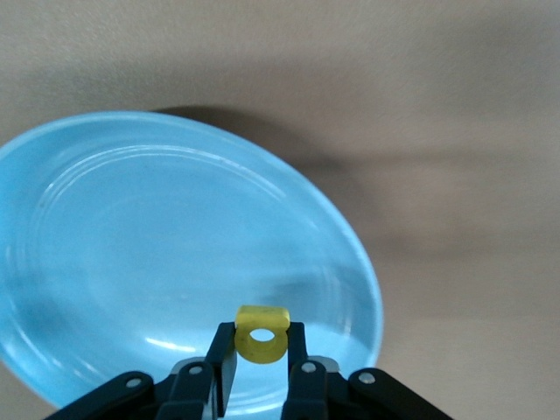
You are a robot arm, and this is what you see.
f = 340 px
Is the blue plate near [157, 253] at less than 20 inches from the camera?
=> yes
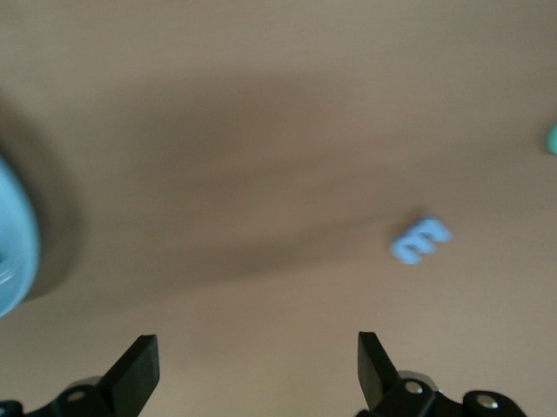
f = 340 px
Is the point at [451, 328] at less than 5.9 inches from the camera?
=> no
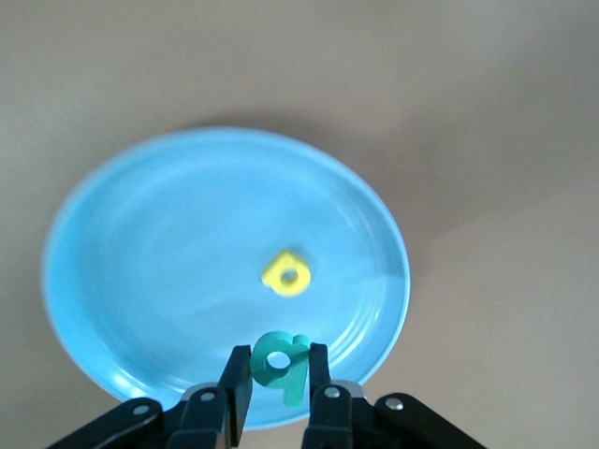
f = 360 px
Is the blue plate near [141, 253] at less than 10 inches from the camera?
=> yes
